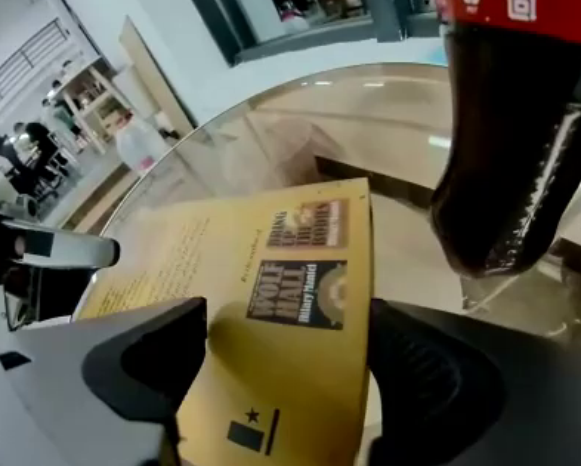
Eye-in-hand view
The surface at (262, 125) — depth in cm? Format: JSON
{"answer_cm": 43.7}
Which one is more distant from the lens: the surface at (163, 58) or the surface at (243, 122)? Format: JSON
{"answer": "surface at (163, 58)"}
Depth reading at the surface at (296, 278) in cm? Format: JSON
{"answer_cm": 10.3}
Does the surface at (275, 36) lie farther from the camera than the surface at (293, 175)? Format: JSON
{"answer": true}
